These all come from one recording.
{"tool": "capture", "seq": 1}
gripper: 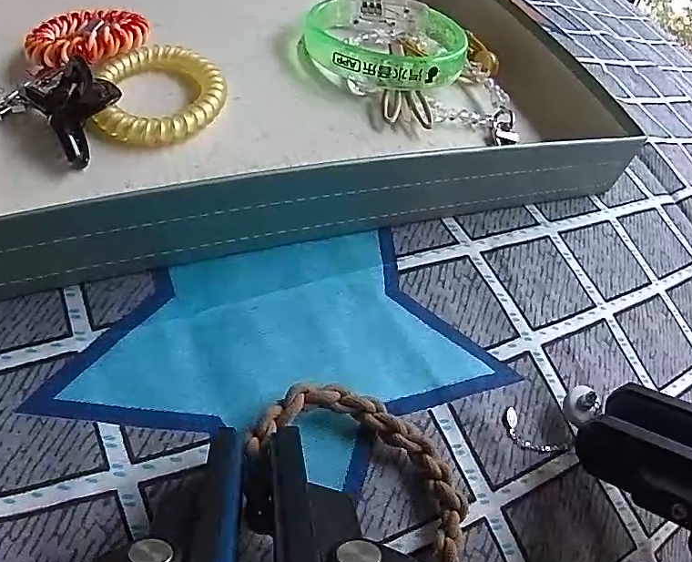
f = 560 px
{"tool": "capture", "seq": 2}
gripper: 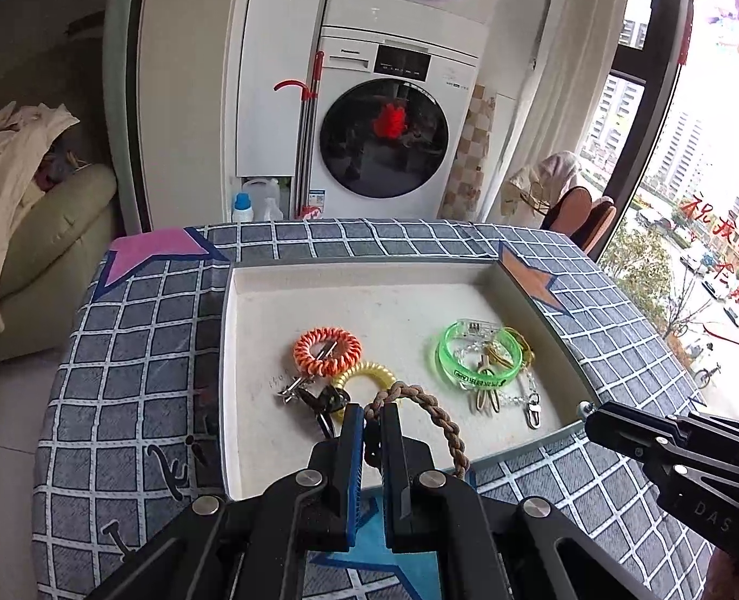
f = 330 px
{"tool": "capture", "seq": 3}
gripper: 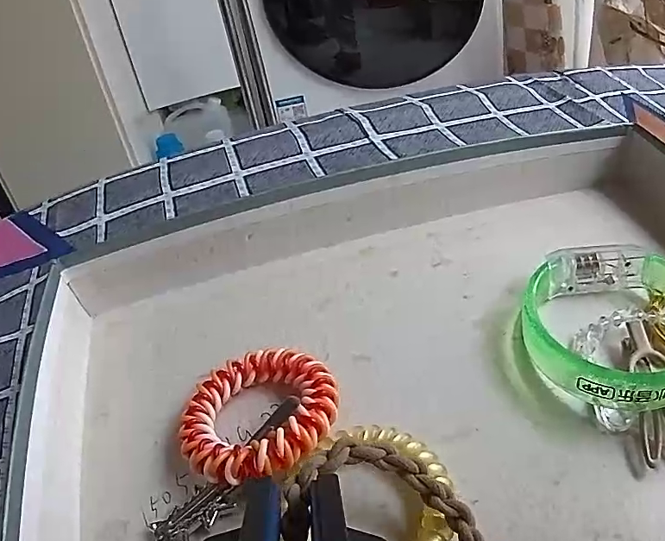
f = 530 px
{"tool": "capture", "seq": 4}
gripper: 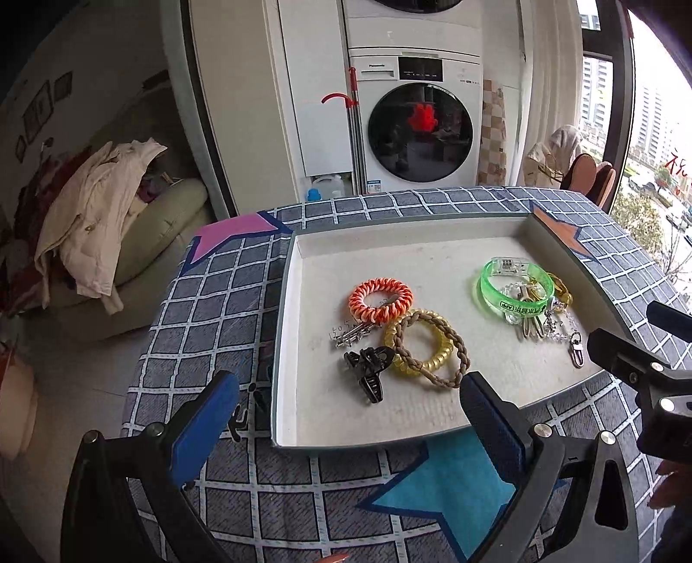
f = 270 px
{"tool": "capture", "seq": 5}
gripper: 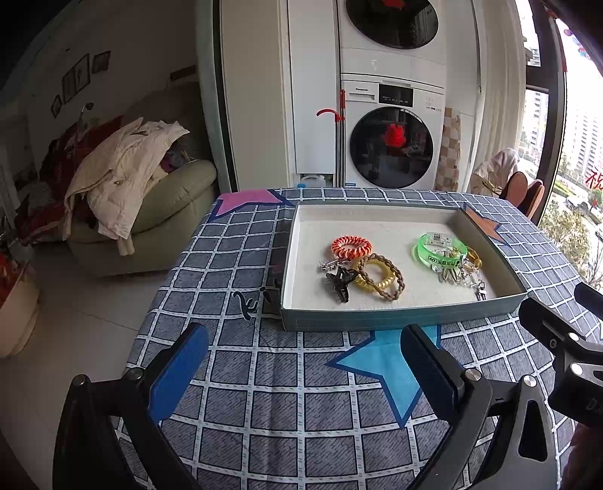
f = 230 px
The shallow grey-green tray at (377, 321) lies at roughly 20.0 cm from the camera.
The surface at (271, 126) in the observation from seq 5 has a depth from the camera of 88.0 cm.
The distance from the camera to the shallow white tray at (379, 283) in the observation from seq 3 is 21.5 cm.
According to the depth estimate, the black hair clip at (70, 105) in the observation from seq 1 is 16.4 cm from the camera.
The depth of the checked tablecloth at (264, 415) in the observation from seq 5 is 15.2 cm.
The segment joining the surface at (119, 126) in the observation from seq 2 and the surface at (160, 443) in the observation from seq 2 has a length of 95.5 cm.
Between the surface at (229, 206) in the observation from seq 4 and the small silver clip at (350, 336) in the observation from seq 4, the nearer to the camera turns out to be the small silver clip at (350, 336) in the observation from seq 4.
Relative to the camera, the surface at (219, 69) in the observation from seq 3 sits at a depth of 113.3 cm.
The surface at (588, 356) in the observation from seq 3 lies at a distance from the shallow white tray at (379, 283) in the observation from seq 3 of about 8.7 cm.
